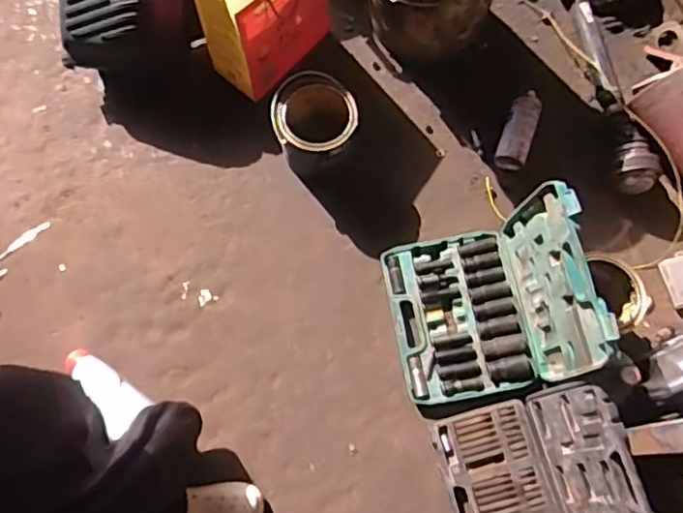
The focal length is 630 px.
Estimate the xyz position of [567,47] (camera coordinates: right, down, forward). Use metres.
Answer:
(0.514, -0.475, 1.430)

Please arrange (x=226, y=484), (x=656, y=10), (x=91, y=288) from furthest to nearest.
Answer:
(x=656, y=10) > (x=91, y=288) > (x=226, y=484)

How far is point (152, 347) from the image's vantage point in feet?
3.995

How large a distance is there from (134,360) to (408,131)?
29.37 inches

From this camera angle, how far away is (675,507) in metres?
1.120

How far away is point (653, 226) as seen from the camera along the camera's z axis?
4.320ft

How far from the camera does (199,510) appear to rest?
108.3 cm

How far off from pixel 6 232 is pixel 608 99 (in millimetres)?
1316

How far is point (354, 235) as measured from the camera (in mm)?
1317

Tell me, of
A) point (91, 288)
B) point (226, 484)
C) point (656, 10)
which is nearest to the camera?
point (226, 484)

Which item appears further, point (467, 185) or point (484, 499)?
point (467, 185)

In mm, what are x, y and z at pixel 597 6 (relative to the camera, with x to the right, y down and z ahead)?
(602, -588, 1476)

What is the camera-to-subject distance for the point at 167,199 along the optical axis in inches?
52.37

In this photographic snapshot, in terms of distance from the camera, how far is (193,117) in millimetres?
1374

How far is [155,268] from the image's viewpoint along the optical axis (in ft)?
4.206

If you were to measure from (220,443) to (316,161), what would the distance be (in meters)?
0.606

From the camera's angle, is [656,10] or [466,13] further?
[656,10]

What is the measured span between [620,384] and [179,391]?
793 millimetres

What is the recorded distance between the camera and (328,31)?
4.846 ft

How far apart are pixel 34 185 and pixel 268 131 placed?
19.96 inches

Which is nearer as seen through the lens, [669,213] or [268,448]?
[268,448]

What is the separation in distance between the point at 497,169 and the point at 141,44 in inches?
31.11

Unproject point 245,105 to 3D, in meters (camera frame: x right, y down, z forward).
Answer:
(-0.215, -0.335, 1.399)
